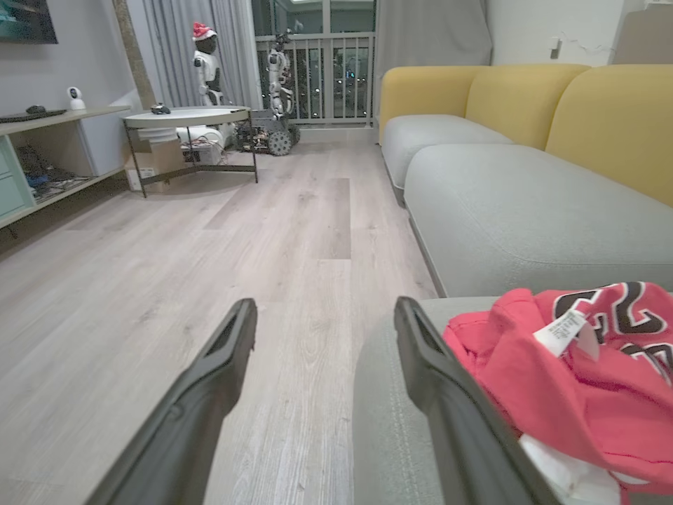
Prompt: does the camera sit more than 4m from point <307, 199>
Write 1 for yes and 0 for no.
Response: 0

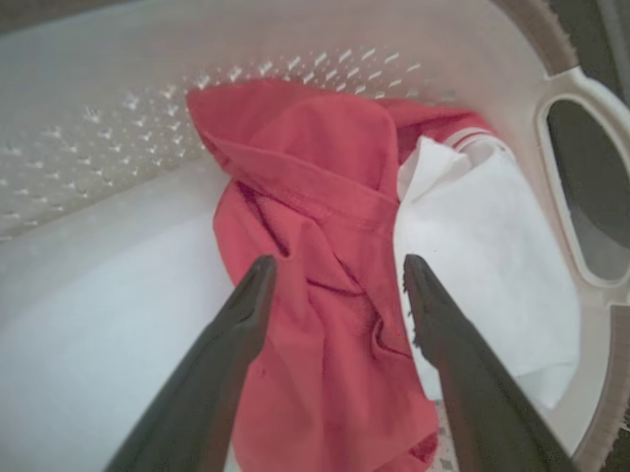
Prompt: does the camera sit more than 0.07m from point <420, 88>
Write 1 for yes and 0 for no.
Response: 1

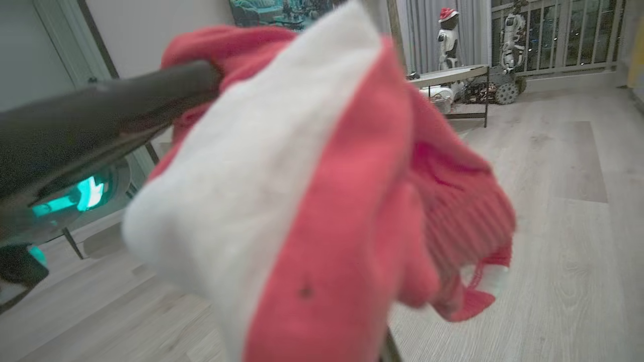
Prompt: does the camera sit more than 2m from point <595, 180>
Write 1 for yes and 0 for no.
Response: 0

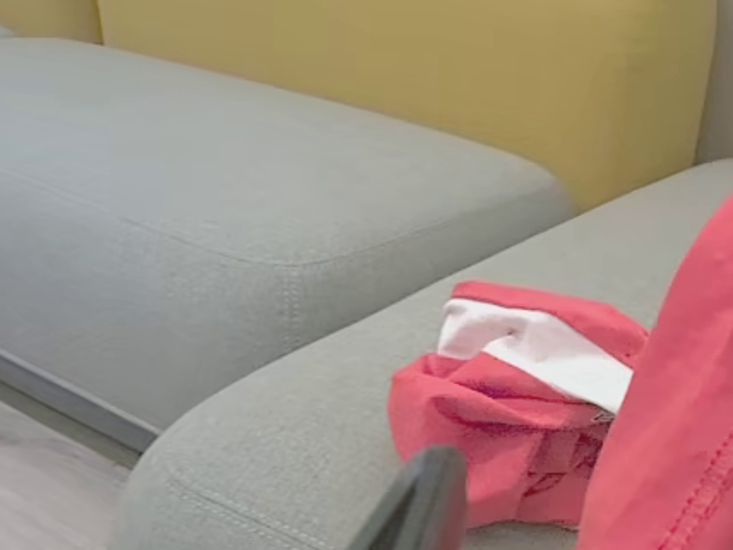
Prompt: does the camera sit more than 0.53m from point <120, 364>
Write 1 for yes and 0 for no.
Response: 1

